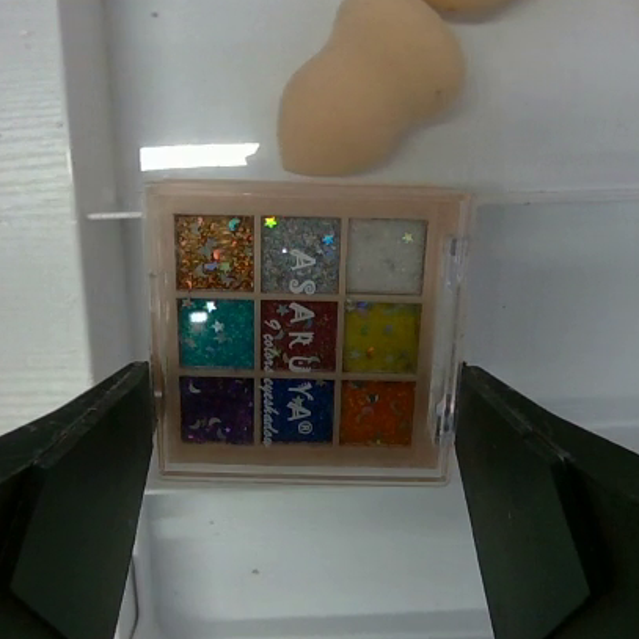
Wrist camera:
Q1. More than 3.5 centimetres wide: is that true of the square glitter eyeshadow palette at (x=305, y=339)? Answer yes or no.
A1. yes

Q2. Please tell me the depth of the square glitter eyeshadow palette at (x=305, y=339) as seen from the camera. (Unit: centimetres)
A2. approximately 14.0 centimetres

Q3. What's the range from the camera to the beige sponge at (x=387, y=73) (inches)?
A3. approximately 6.1 inches

